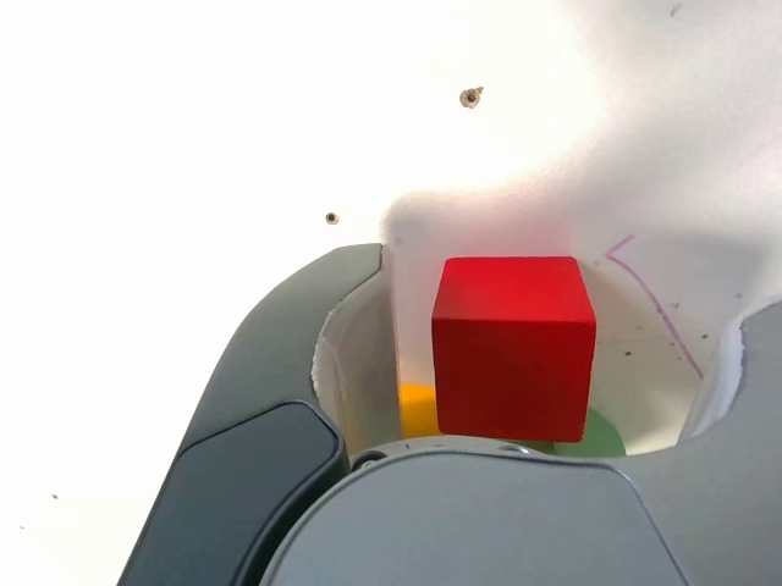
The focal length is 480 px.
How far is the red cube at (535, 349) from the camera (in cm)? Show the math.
Actual span ≈ 4.0 cm
Opposite edges: (433, 349), (593, 349)
Apparent span = 593 − 433 = 160 px
Distance = focal length × actual span / apparent span = 480 × 4.0 / 160 = 12.0 cm
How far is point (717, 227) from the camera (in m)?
0.13
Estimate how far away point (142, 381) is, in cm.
21.8
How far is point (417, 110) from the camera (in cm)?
13.7
